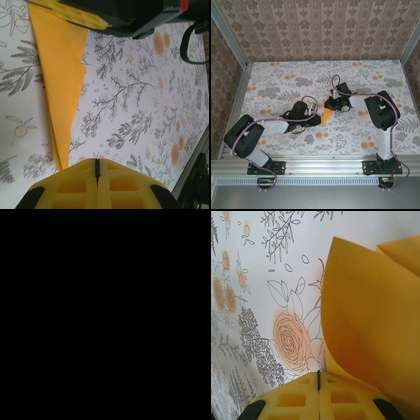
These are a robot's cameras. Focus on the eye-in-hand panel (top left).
Projected onto the approach axis, the distance from the fingertips to the paper plane at (x=60, y=78) comes to 6.2 cm.
In the gripper's camera frame, the direction toward the paper plane at (x=60, y=78) is up.
Lining my fingers up with the paper plane at (x=60, y=78) takes a sideways move of 2.9 cm to the left.
